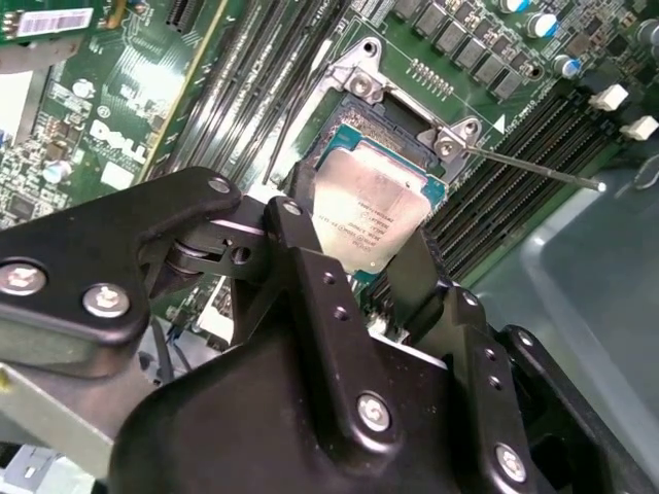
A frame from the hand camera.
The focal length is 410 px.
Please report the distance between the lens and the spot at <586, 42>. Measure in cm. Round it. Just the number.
16

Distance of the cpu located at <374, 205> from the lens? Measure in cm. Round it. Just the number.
15

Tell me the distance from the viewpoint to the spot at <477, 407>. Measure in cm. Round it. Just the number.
8

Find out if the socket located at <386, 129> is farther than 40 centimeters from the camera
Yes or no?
no

